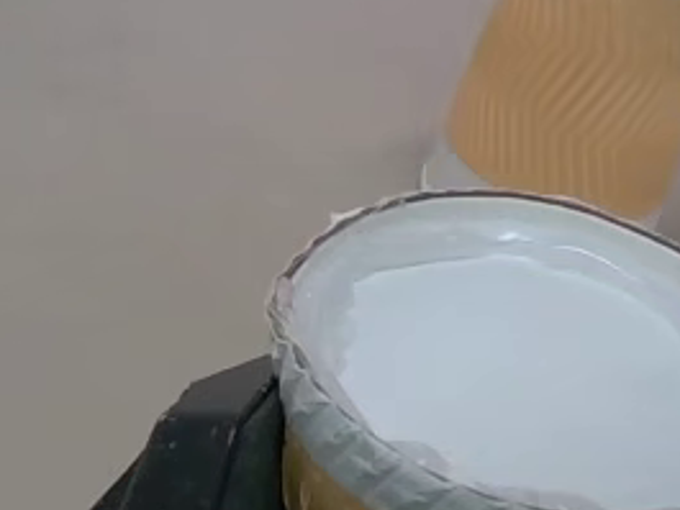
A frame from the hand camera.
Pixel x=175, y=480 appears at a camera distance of 7.5 cm.
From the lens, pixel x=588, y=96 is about 23.8 cm away.
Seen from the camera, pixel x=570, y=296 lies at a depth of 10.8 cm.
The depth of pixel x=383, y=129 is 30.9 cm.
